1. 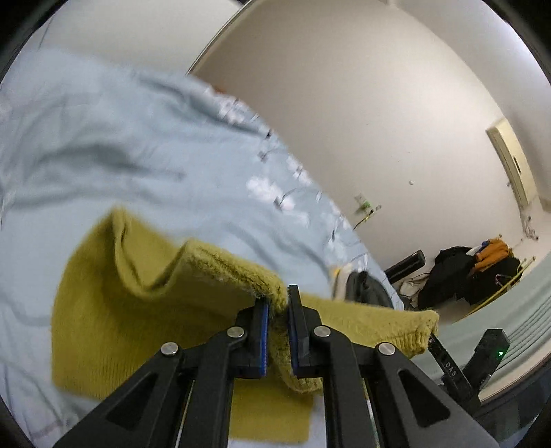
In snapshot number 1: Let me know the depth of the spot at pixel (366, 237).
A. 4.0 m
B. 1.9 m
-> B
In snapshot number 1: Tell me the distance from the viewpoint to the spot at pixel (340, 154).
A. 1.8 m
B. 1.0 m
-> A
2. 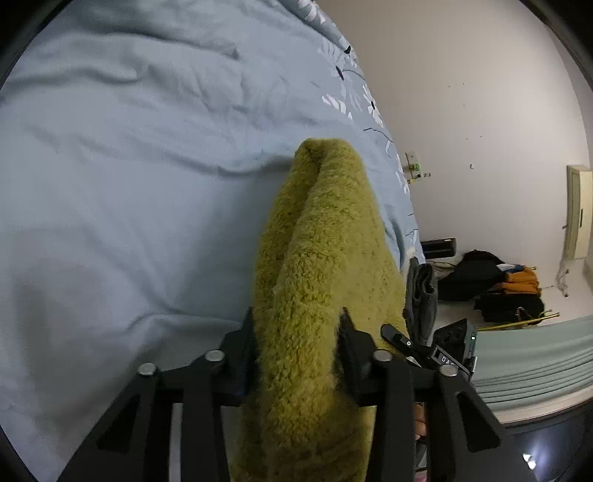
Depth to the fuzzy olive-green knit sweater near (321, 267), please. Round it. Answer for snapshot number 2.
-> 0.1 m
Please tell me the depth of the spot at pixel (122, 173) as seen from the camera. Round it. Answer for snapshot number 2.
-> 0.1 m
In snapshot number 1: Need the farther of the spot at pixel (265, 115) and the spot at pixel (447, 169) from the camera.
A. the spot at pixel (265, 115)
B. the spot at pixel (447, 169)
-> A
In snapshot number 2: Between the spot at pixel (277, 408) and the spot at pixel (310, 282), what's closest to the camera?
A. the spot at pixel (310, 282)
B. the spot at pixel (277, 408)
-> B
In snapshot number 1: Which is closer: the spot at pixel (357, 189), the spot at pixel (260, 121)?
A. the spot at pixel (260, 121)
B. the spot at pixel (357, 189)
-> A
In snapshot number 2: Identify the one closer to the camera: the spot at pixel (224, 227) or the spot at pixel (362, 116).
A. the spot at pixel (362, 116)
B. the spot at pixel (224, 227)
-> B
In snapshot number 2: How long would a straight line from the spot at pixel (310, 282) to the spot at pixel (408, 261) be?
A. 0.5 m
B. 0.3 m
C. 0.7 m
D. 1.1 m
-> A
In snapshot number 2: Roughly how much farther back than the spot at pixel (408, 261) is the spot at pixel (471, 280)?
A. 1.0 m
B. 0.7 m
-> A
